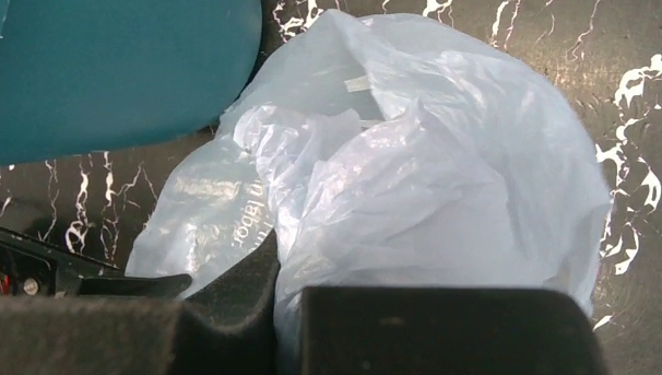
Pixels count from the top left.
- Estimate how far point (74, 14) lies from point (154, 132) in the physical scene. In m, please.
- 0.142 metres
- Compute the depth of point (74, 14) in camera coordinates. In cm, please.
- 19.7 centimetres
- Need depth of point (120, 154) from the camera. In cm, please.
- 47.9 centimetres
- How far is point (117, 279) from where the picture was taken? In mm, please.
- 356 millimetres
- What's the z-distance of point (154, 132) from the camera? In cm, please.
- 33.4 centimetres
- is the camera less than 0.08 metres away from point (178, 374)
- yes
